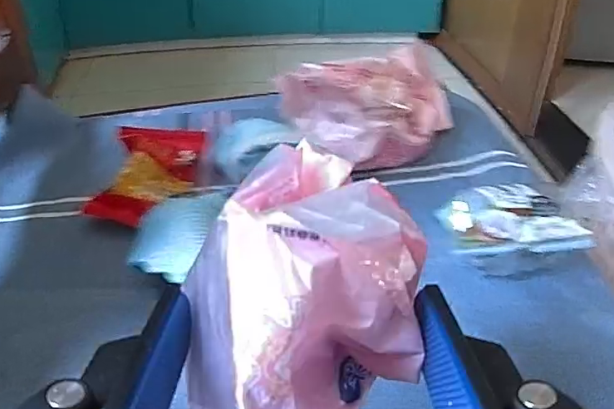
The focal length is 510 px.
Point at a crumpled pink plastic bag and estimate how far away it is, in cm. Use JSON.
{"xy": [311, 342], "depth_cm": 9.0}
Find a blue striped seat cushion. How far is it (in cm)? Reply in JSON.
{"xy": [29, 300], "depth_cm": 26.6}
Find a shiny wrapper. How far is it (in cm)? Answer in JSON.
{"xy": [511, 225], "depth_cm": 25.5}
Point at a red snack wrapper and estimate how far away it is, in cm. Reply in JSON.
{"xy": [146, 176], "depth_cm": 32.9}
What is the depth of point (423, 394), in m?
0.22
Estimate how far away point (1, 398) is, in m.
0.21
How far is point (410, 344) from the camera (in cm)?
10.0
